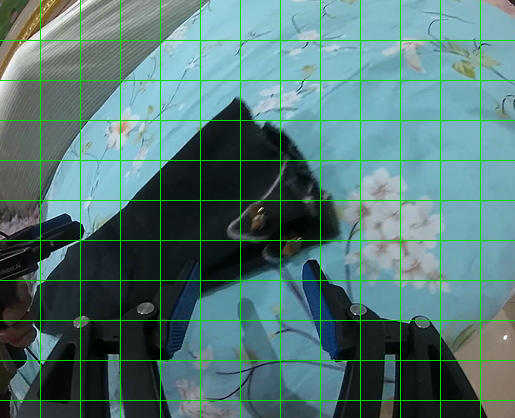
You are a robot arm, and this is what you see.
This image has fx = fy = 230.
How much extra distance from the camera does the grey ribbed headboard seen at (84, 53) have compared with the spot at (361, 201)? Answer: 22.9 cm
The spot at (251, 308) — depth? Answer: 12.0 cm
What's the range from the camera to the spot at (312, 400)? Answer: 8.3 cm
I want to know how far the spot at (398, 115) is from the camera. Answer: 11.8 cm
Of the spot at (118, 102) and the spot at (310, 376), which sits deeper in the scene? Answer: The spot at (118, 102)
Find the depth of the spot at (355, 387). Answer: 4.2 cm
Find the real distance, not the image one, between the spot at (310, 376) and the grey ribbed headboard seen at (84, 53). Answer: 69.6 cm
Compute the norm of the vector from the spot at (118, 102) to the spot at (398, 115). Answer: 55.3 cm
